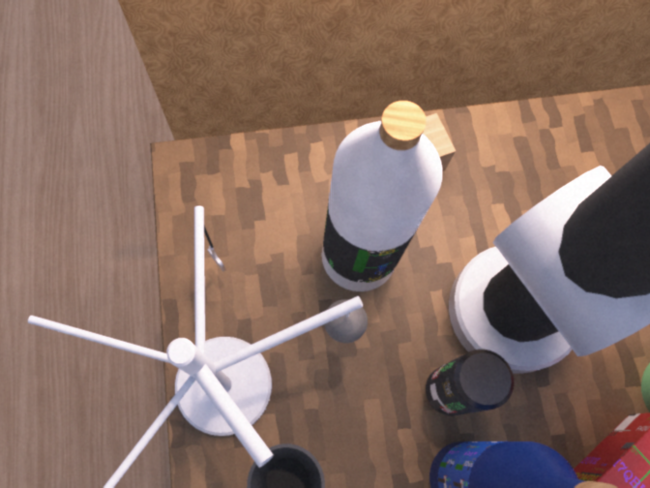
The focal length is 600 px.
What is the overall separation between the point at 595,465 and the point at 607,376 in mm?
109

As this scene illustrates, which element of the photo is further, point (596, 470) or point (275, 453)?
point (596, 470)

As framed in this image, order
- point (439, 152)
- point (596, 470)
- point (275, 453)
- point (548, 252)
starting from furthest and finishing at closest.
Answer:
point (439, 152) → point (596, 470) → point (275, 453) → point (548, 252)

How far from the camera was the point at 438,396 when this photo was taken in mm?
605

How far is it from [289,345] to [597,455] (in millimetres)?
337

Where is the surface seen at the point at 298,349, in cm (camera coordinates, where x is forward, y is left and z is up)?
(66.9, 3.0, -11.7)

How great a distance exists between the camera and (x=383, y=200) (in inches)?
18.08

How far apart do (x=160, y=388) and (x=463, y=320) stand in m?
1.106

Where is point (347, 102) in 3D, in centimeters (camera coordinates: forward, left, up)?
(100.5, -3.8, 23.7)

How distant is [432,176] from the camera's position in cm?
46.7

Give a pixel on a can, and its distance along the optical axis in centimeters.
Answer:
(470, 383), 53.4 centimeters

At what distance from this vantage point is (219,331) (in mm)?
671

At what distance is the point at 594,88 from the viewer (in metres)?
1.092

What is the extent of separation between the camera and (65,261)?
1641mm

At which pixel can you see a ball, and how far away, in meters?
(347, 324), 0.530 meters

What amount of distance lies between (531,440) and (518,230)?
28.3cm

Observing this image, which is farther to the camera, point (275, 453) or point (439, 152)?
point (439, 152)

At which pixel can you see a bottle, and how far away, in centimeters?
(378,197), 45.8 centimeters

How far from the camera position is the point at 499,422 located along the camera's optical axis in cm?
65.5

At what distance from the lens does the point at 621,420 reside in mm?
662
